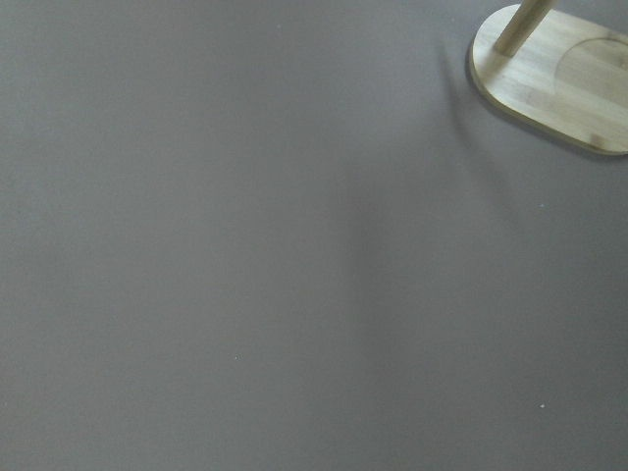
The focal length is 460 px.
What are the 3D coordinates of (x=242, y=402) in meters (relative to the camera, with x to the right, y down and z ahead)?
(-0.063, 0.146, 0.404)

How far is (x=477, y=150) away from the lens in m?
0.462

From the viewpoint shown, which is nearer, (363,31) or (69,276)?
(69,276)

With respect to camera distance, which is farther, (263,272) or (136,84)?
(136,84)

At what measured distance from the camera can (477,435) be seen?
407 mm

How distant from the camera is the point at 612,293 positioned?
438 mm

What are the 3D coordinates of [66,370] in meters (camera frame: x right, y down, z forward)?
(-0.220, 0.117, 0.403)

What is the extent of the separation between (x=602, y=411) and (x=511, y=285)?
0.455ft

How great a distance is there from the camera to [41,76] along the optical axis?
45.9 cm

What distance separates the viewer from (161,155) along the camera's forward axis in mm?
448

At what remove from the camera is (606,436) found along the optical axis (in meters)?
0.411

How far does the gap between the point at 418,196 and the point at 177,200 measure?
0.235 m

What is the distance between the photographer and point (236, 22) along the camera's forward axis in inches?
18.92

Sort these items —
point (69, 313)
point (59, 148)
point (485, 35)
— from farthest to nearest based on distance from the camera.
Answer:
point (485, 35)
point (59, 148)
point (69, 313)

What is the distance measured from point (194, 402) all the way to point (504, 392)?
0.279m

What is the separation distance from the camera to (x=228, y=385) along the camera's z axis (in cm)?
40.7

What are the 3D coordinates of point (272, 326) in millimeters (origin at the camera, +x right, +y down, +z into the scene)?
(-39, 81, 418)

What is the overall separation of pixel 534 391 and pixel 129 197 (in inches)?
16.51

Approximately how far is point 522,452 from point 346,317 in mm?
196

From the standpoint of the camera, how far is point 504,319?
42.9 centimetres

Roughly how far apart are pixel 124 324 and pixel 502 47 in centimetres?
46.0

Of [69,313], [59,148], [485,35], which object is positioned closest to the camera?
[69,313]
